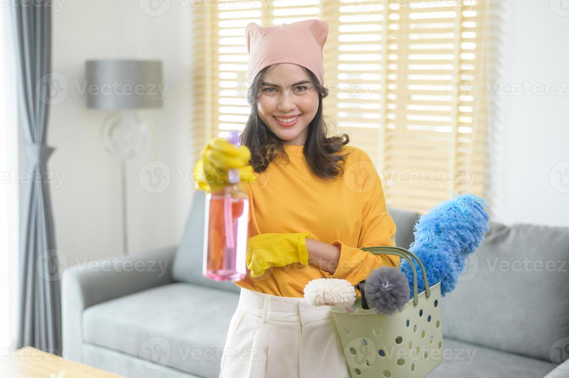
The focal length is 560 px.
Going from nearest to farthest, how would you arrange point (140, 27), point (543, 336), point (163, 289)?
point (543, 336), point (163, 289), point (140, 27)

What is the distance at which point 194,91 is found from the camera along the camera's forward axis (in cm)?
362

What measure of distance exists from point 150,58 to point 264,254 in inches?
109

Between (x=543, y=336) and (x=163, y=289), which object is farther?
(x=163, y=289)

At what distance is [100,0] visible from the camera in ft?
11.0

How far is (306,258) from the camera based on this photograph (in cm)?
121

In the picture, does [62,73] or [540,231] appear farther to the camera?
[62,73]

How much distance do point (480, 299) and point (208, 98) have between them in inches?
81.5

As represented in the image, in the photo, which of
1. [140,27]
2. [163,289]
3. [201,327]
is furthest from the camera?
[140,27]

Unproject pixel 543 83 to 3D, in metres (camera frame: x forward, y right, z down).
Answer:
(2.43, 1.12, -0.45)

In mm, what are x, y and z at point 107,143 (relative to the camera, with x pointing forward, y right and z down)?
(3416, -1071, -278)

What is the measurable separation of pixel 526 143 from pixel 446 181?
40 cm

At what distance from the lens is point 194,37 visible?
357 cm

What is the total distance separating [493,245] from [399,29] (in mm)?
1173

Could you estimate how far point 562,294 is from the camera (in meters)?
2.06

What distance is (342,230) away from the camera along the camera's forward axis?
1294 millimetres

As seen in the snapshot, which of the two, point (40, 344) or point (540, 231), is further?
point (40, 344)

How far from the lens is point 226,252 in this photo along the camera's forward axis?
0.90m

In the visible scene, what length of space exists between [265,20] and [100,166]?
4.38 feet

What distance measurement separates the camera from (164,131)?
12.4 ft

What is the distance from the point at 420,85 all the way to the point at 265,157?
1.67 meters

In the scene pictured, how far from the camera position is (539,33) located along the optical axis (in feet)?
7.93

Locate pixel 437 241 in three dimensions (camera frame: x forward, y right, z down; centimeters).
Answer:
(137, 37, 13)
